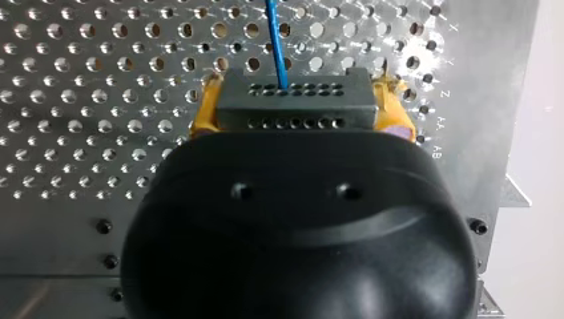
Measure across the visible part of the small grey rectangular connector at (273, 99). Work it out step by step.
True size ≈ 4.7 cm
Edge pixels: (218, 99), (374, 99)
Size in pixels = 374 − 218 = 156 px
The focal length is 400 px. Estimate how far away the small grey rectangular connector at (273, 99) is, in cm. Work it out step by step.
Distance from the camera = focal length × true size ÷ size in pixels = 400 × 4.7 ÷ 156 = 12.1 cm
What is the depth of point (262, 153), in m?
0.087
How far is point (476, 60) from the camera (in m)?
0.252
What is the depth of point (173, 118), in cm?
26.5
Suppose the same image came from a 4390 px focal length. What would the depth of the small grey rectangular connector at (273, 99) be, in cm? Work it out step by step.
Distance from the camera = focal length × true size ÷ size in pixels = 4390 × 4.7 ÷ 156 = 132.3 cm
